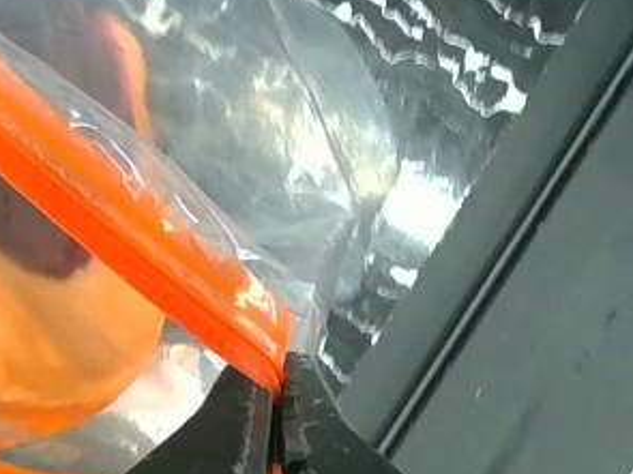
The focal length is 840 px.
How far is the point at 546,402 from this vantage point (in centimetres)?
44.6

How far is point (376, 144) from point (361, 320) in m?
0.090

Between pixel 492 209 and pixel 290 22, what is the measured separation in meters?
0.140

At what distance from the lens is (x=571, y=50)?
0.432 meters

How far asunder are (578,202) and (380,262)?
0.354ft

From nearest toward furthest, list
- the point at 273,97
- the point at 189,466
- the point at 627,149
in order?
the point at 189,466 → the point at 273,97 → the point at 627,149

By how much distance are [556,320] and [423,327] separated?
7.0cm

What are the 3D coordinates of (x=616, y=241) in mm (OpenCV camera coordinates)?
(157, 2, 442)

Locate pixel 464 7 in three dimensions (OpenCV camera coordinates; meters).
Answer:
(0.074, -0.115, 0.422)

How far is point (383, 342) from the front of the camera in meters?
0.437

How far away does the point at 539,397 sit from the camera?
44.5 cm

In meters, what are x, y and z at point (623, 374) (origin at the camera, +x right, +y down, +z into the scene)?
(0.164, 0.074, 0.449)

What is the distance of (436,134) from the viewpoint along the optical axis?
1.402 ft

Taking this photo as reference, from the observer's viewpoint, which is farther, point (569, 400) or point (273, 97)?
point (569, 400)

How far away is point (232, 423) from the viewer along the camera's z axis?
9.9cm

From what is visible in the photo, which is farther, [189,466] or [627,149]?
[627,149]

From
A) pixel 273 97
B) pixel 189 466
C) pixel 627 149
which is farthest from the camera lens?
pixel 627 149

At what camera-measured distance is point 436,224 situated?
433 mm

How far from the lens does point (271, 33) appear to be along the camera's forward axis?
16.17 inches

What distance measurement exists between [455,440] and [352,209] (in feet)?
0.445

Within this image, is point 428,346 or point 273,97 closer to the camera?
point 273,97

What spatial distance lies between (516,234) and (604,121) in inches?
2.89

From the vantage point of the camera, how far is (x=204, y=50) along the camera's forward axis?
39.8 centimetres
